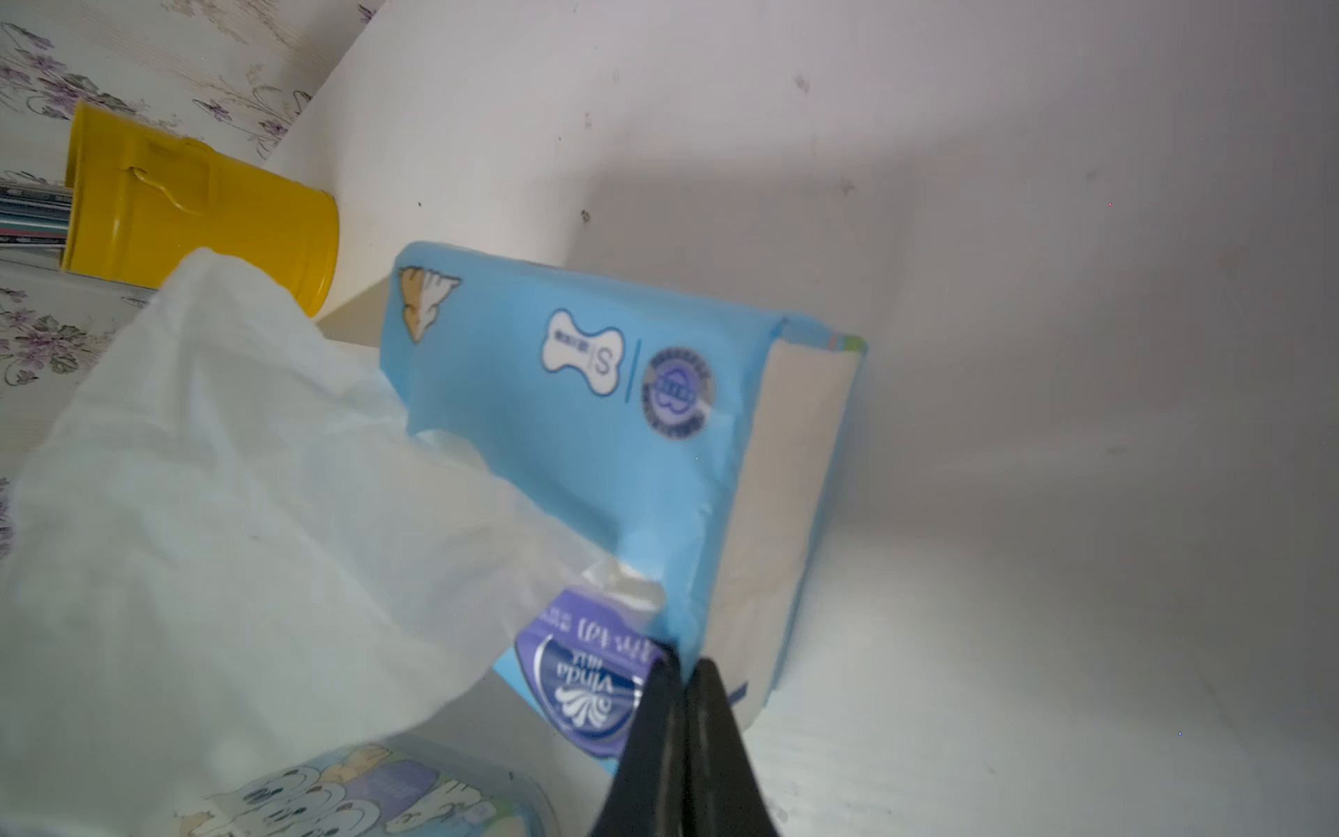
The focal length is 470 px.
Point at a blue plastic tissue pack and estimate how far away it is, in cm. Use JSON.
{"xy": [653, 408], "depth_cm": 8.6}
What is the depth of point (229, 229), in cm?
29.0
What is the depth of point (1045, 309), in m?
0.104
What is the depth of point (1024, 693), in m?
0.104
